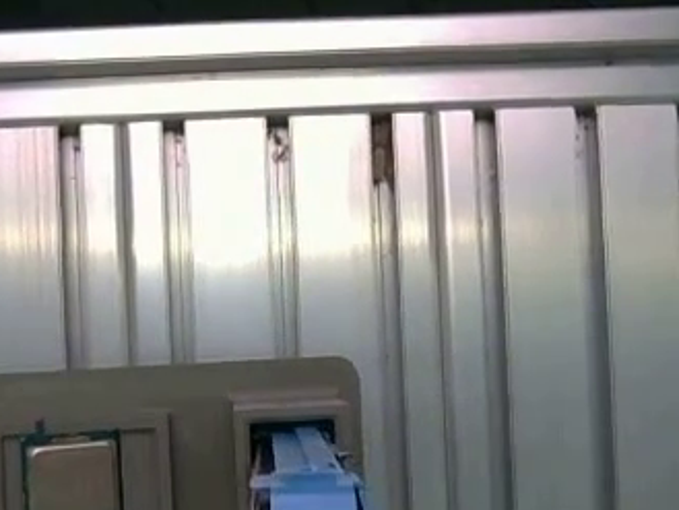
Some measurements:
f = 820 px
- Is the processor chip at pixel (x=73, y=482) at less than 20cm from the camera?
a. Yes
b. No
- b
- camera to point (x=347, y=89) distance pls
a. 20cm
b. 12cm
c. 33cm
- c
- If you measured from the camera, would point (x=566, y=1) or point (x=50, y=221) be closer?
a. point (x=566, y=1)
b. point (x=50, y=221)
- b
